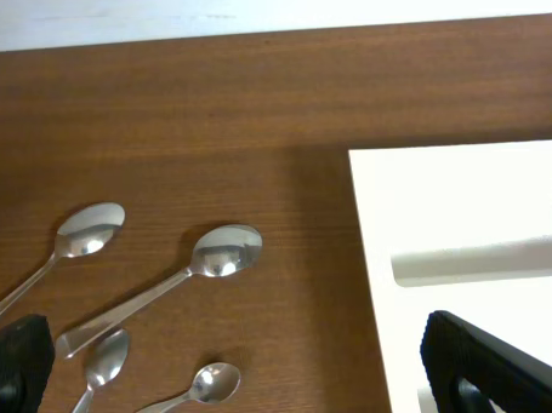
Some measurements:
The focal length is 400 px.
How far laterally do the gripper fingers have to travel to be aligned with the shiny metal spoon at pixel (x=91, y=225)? My estimate is 13.0 cm left.
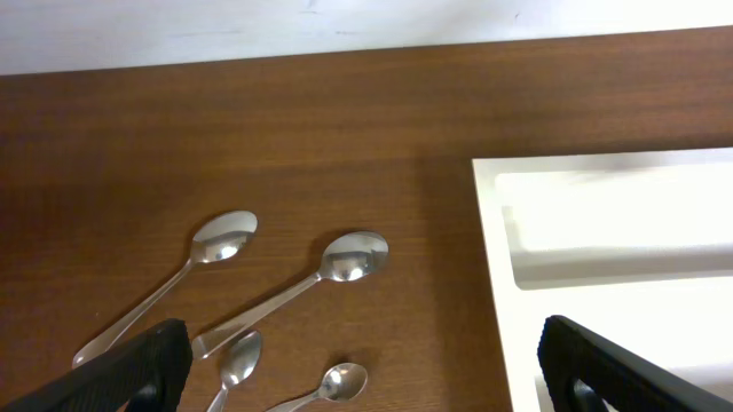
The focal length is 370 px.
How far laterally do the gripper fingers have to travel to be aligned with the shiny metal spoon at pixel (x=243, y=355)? My estimate is 10.2 cm left.
